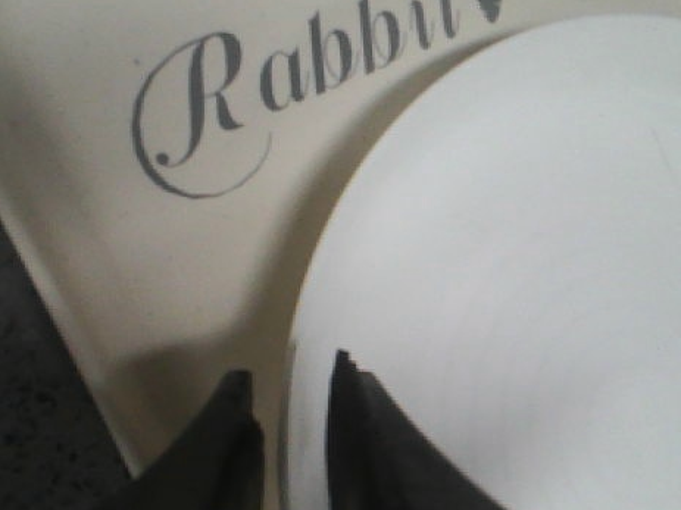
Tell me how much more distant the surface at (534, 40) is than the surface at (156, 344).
2.2 centimetres.

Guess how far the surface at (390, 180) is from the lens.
15.5 centimetres.

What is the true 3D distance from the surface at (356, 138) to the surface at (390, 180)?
1.4 centimetres.

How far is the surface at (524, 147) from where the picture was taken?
17.1 centimetres.

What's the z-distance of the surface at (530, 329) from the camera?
16.8 centimetres.

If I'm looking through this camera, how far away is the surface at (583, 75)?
17.3 centimetres.

